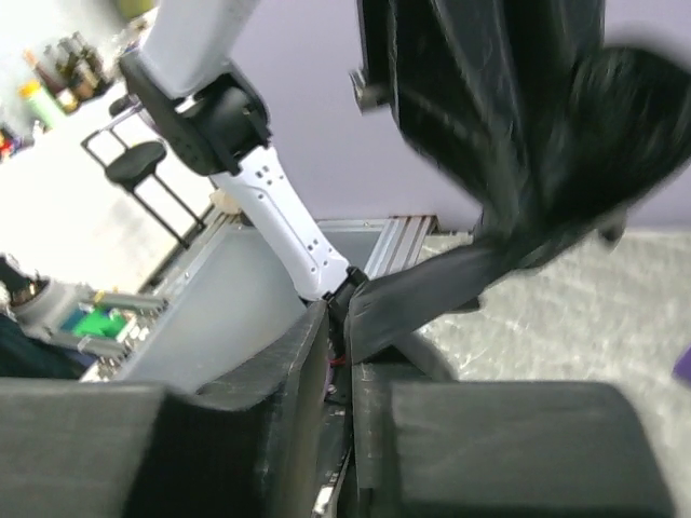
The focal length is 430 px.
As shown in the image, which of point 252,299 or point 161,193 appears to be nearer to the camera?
point 252,299

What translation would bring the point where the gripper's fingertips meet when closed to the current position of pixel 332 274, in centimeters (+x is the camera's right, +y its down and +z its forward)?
(-2.1, 0.4, 38.1)

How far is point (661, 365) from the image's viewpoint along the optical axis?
0.484 metres

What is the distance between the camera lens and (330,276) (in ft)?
1.736

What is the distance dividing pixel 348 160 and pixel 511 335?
1.371 feet

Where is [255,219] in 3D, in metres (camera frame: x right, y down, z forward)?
(-0.109, -0.041, 0.472)

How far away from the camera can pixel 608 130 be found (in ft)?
0.304

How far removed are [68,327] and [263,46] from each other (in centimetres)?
74.1

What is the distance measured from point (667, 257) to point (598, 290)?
10.8cm

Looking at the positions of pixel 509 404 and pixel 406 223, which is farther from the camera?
pixel 406 223

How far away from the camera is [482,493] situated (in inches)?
1.13

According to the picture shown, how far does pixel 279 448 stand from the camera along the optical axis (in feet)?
0.209

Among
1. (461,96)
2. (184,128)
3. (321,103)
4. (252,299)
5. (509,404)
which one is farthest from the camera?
(252,299)

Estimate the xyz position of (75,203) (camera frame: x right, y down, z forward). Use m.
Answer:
(-1.373, -0.264, 2.073)

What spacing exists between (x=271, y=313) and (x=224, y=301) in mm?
130

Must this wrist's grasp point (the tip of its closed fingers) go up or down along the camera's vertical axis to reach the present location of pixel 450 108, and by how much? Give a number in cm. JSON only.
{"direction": "up", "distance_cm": 7.0}

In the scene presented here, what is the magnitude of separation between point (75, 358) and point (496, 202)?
1.116 m

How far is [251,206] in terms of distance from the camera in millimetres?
456

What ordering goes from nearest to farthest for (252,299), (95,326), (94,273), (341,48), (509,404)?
(509,404)
(341,48)
(252,299)
(95,326)
(94,273)

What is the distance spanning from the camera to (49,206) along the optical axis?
198.6 centimetres

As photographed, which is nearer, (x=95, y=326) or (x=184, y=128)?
(x=184, y=128)

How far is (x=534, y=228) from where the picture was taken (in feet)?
0.405

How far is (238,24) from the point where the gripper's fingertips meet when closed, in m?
0.254

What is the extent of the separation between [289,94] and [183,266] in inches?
19.18

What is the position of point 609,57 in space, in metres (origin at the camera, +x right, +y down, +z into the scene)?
(0.052, -0.041, 0.086)

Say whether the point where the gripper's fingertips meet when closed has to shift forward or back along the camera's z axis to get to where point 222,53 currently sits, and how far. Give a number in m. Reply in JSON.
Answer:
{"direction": "forward", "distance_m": 0.188}

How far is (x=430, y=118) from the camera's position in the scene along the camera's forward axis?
0.155 meters
